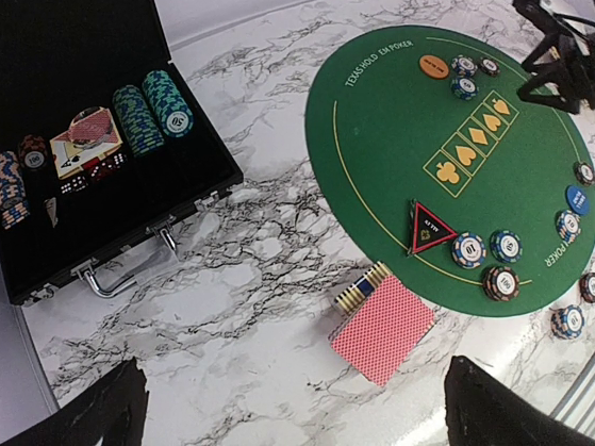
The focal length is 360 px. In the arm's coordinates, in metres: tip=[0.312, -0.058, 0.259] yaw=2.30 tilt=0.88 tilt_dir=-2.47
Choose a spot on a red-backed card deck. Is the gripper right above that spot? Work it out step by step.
Red-backed card deck: pixel (375, 340)
Where the gripper would land: (278, 367)
Gap right in the image ≈ 0.087 m
Gap up in the image ≈ 0.023 m
Image right, in the arm's axes = (cos(yaw), sin(yaw)) = (cos(2.30), sin(2.30)) = (-0.666, 0.746)
Image up, in the arm's axes = (-sin(yaw), cos(yaw)) = (-0.746, -0.666)
Move = gap right × image right + gap up × image up = 0.087 × (-0.666, 0.746) + 0.023 × (-0.746, -0.666) = (-0.075, 0.050) m
Target = tip + move = (0.312, -0.058) + (-0.075, 0.050) = (0.237, -0.008) m
Length of the move = √((-0.075)² + 0.050²) = 0.090 m
Lined up (within 0.02 m)? 0.090 ≥ 0.02, so no
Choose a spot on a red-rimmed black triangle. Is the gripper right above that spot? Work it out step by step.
Red-rimmed black triangle: pixel (431, 232)
Where the gripper would land: (278, 367)
Gap right in the image ≈ 0.169 m
Gap up in the image ≈ 0.136 m
Image right, in the arm's axes = (cos(yaw), sin(yaw)) = (cos(2.30), sin(2.30)) = (-0.666, 0.746)
Image up, in the arm's axes = (-sin(yaw), cos(yaw)) = (-0.746, -0.666)
Move = gap right × image right + gap up × image up = 0.169 × (-0.666, 0.746) + 0.136 × (-0.746, -0.666) = (-0.214, 0.035) m
Target = tip + move = (0.312, -0.058) + (-0.214, 0.035) = (0.098, -0.023) m
Length of the move = √((-0.214)² + 0.035²) = 0.217 m
Lined up (within 0.02 m)? 0.217 ≥ 0.02, so no
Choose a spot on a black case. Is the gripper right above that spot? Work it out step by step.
Black case: pixel (58, 30)
Where the gripper would land: (278, 367)
Gap right in the image ≈ -0.262 m
Gap up in the image ≈ 0.325 m
Image right, in the arm's axes = (cos(yaw), sin(yaw)) = (cos(2.30), sin(2.30)) = (-0.666, 0.746)
Image up, in the arm's axes = (-sin(yaw), cos(yaw)) = (-0.746, -0.666)
Move = gap right × image right + gap up × image up = -0.262 × (-0.666, 0.746) + 0.325 × (-0.746, -0.666) = (-0.068, -0.412) m
Target = tip + move = (0.312, -0.058) + (-0.068, -0.412) = (0.244, -0.470) m
Length of the move = √((-0.068)² + (-0.412)²) = 0.418 m
Lined up (within 0.02 m)? 0.418 ≥ 0.02, so no
